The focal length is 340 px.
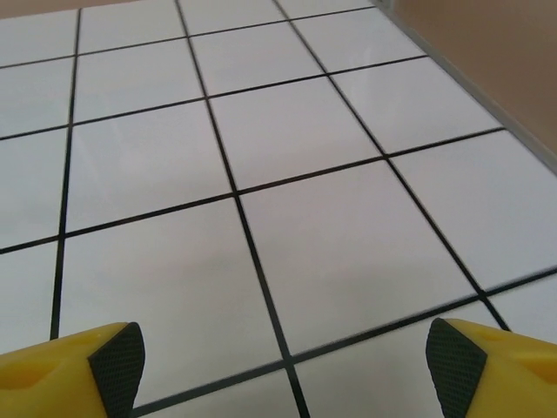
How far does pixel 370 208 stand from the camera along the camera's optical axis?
20.2 cm

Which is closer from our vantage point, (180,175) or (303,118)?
(180,175)

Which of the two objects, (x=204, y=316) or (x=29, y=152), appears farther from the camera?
(x=29, y=152)

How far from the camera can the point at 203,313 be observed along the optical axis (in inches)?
6.50

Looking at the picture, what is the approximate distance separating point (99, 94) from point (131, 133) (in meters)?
0.060

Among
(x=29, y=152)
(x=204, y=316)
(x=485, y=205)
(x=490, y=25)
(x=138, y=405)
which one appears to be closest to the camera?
(x=138, y=405)

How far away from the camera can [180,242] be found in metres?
0.189

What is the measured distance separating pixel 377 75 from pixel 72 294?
0.266m

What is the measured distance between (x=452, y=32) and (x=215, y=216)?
0.282m

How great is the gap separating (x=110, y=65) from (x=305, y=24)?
0.609 ft

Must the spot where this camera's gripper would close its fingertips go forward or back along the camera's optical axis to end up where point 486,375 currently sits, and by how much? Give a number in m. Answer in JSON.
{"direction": "back", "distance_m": 0.025}

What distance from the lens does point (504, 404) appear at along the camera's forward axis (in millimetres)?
63

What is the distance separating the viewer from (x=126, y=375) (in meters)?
0.085

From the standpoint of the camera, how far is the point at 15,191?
21.2 cm

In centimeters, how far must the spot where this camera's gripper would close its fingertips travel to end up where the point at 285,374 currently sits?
6.6

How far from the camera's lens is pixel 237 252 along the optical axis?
185 millimetres

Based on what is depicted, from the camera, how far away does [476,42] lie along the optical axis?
29.3 centimetres

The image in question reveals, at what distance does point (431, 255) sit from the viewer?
183 millimetres

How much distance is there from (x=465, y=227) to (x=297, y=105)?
0.144m

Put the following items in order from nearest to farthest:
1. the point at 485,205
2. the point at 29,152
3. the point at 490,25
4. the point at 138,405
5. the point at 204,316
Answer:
the point at 138,405
the point at 204,316
the point at 485,205
the point at 29,152
the point at 490,25

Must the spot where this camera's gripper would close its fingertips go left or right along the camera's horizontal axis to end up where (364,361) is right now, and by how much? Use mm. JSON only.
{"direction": "right", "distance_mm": 36}

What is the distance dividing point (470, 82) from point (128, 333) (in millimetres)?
304

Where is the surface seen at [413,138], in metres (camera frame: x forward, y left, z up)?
(0.237, -0.094, 0.052)

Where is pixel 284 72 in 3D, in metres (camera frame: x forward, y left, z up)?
(0.286, -0.005, 0.117)

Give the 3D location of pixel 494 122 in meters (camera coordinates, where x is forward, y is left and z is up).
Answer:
(0.246, -0.157, 0.065)

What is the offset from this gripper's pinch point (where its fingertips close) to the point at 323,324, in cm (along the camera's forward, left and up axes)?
(6.8, -1.9, -1.8)

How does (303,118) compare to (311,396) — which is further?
(303,118)
